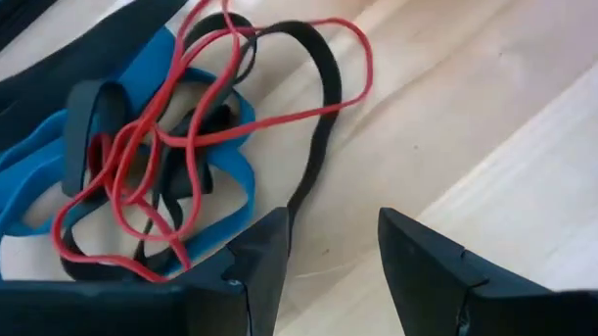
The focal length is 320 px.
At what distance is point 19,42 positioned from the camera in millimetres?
191

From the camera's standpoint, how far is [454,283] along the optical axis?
6.3 centimetres

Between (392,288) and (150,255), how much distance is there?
4.82 inches

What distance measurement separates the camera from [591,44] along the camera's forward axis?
0.145 meters

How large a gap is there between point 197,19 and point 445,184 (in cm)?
15.6

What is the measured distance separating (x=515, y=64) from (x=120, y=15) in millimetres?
200

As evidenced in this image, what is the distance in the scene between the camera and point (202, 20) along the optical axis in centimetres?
17.4

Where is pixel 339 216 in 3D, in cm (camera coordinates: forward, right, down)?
(14.9, 1.9, 2.2)

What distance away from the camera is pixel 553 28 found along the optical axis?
0.149m

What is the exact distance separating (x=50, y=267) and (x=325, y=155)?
0.157 m

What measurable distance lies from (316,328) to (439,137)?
10.4cm

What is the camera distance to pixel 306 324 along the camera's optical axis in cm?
14.3

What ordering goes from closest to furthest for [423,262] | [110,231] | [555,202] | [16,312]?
1. [16,312]
2. [423,262]
3. [555,202]
4. [110,231]

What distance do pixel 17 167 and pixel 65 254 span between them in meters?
0.056

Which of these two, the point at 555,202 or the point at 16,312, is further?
the point at 555,202

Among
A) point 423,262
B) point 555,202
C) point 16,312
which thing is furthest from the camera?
point 555,202

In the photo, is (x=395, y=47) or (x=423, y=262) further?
(x=395, y=47)

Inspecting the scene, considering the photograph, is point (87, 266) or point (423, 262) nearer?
point (423, 262)

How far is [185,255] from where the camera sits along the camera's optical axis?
0.144 meters

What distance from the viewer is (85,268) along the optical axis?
15.0cm

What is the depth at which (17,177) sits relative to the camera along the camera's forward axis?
158 mm

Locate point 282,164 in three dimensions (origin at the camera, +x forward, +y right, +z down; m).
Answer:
(0.157, -0.008, -0.002)

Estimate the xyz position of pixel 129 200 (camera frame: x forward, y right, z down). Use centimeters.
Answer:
(13.5, -7.3, 1.4)
